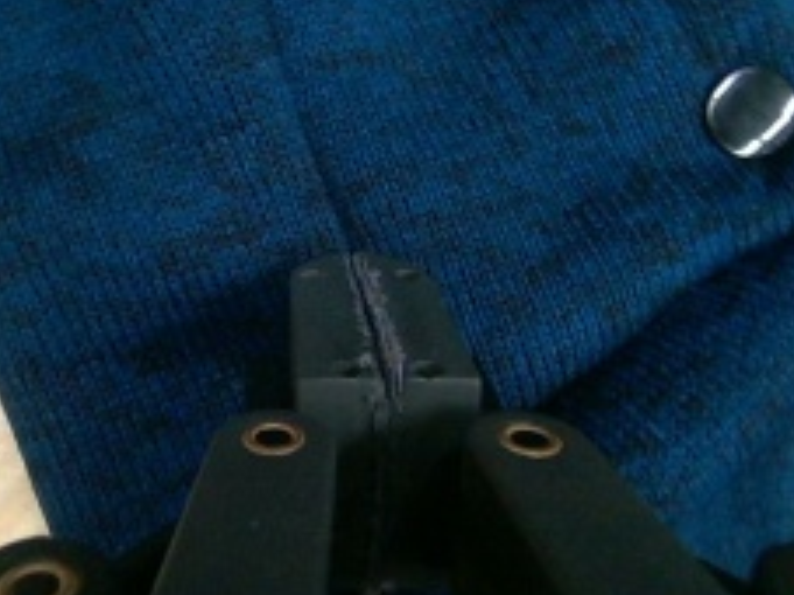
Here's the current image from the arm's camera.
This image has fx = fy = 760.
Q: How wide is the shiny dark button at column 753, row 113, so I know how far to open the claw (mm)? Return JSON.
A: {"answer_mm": 15}
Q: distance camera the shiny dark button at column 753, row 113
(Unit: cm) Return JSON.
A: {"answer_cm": 12.7}
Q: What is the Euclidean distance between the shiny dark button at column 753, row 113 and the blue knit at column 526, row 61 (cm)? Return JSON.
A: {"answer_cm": 4.0}
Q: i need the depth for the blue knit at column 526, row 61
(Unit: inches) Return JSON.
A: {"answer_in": 4.9}
